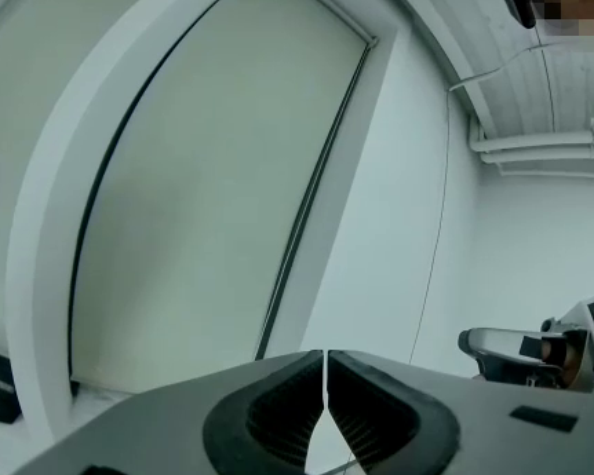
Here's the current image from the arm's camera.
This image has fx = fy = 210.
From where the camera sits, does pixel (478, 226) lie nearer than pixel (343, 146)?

No

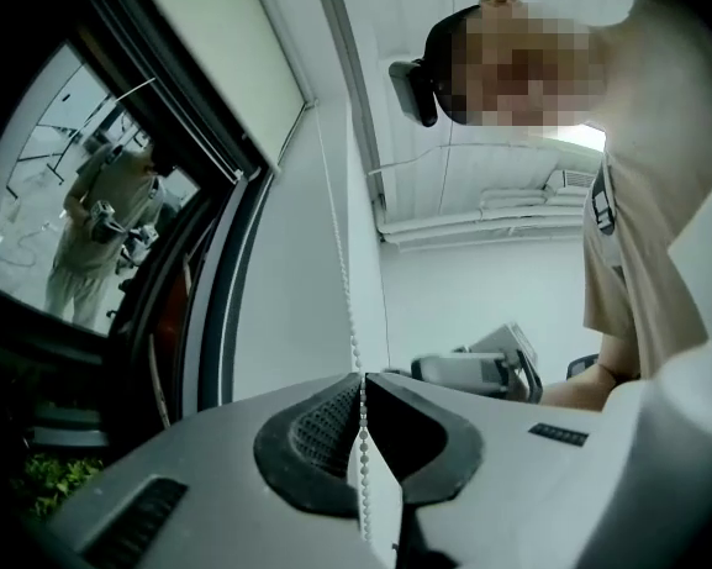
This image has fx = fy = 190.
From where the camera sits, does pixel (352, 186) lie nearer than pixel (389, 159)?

Yes

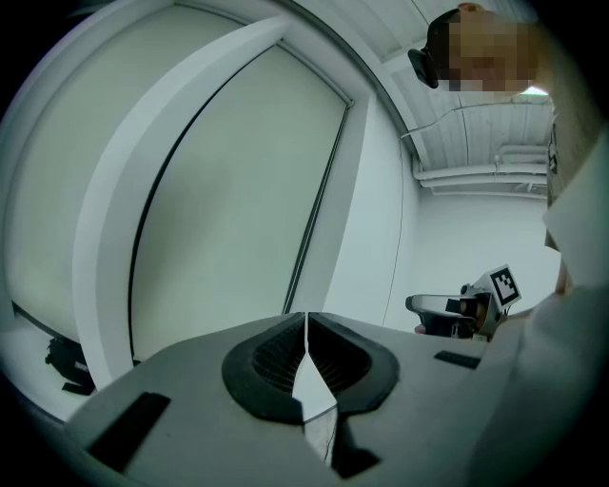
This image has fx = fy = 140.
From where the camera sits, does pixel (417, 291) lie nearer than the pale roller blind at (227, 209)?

No

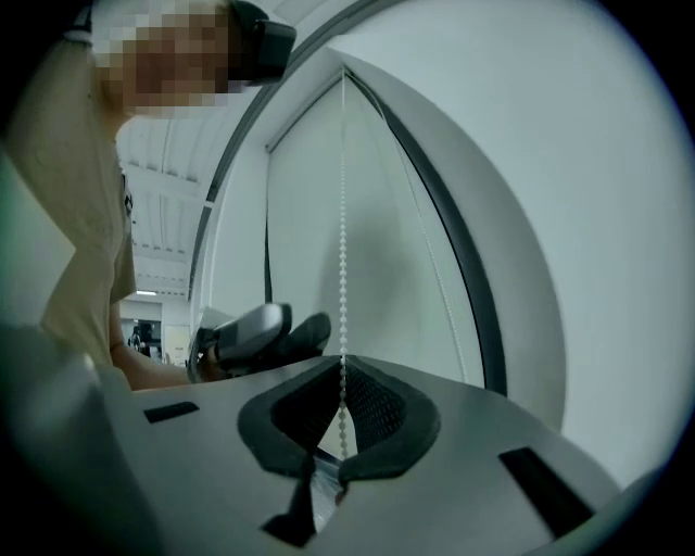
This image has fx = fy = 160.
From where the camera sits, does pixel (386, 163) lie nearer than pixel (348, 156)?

Yes

